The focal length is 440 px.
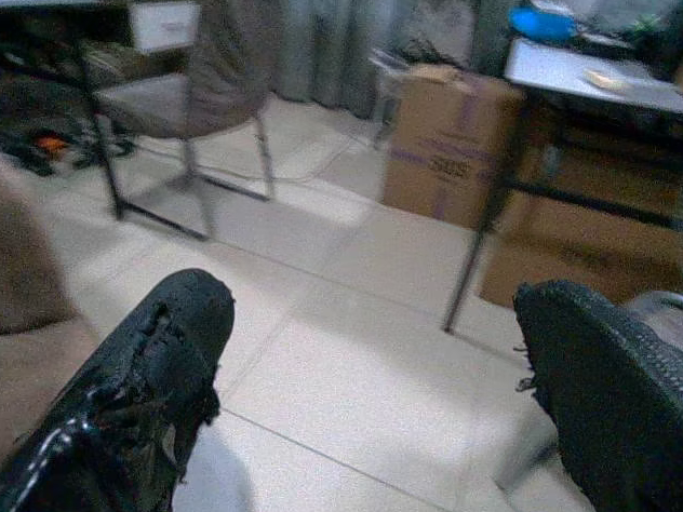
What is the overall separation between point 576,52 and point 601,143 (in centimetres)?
49.8

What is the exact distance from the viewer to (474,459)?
947 millimetres

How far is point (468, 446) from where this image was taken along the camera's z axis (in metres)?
0.969

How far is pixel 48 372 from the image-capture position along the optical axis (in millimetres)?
622

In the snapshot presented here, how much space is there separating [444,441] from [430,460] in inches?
2.34

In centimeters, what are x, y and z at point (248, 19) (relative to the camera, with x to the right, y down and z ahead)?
(-25.2, -63.4, 117.1)

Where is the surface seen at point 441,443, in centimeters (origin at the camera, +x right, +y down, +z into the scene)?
(21.9, 41.1, 97.0)

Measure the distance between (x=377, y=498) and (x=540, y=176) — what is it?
0.769m

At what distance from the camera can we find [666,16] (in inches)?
49.80

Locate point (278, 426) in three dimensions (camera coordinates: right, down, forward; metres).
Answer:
(-0.140, 0.374, 0.971)

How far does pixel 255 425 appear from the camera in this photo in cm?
97.2

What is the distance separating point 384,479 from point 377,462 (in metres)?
0.034

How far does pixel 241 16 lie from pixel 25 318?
2.949ft

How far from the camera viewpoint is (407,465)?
923mm

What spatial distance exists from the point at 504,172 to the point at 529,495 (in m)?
0.680

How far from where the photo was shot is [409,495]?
0.877m

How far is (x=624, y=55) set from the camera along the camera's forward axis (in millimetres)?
1232

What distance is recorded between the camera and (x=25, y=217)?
0.607 metres
